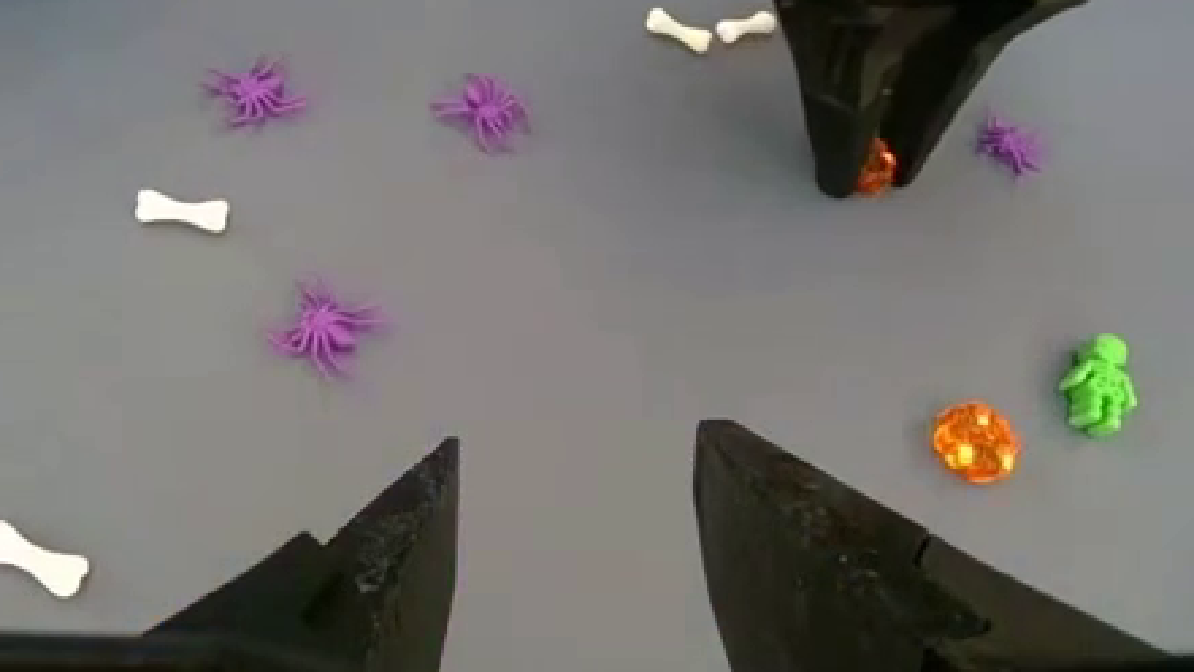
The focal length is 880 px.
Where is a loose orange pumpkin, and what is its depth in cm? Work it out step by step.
Location: (976, 437)
Edge pixels: (932, 443), (1019, 443)
Span in pixels = 1019 − 932 = 87 px
True span ≈ 2.5 cm
Depth = focal length × true span ÷ span in pixels = 880 × 2.5 ÷ 87 = 25.3 cm
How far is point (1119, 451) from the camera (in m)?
0.275
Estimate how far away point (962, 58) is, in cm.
28.2
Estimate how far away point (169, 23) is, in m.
0.285
